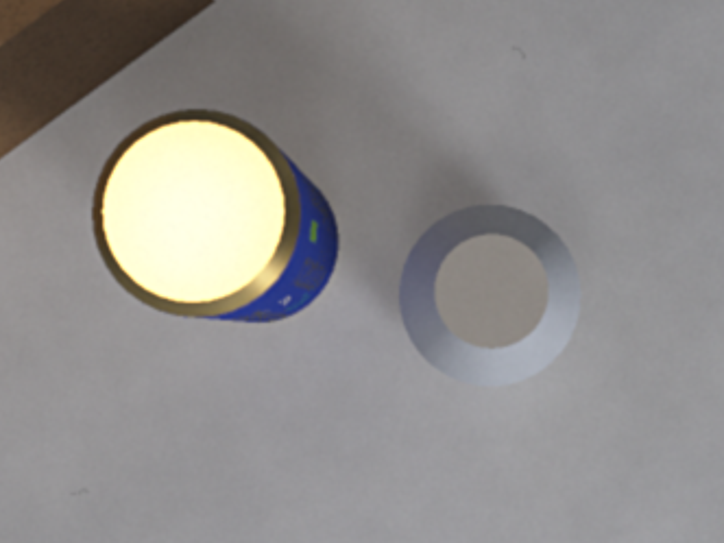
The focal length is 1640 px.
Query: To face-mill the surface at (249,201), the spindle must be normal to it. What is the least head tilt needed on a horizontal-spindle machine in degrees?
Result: 90
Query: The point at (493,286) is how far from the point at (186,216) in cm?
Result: 8
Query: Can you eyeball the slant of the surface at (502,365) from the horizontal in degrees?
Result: 60
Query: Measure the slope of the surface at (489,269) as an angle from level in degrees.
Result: 0
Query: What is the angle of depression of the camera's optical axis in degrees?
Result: 86
